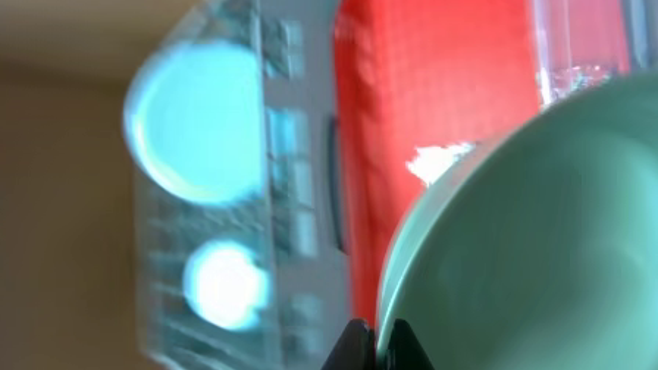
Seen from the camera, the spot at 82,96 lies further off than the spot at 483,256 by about 92 centimetres.
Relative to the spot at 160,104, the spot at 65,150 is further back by 50 centimetres.
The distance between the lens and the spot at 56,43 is 103 centimetres.
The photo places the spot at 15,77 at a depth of 99 centimetres.
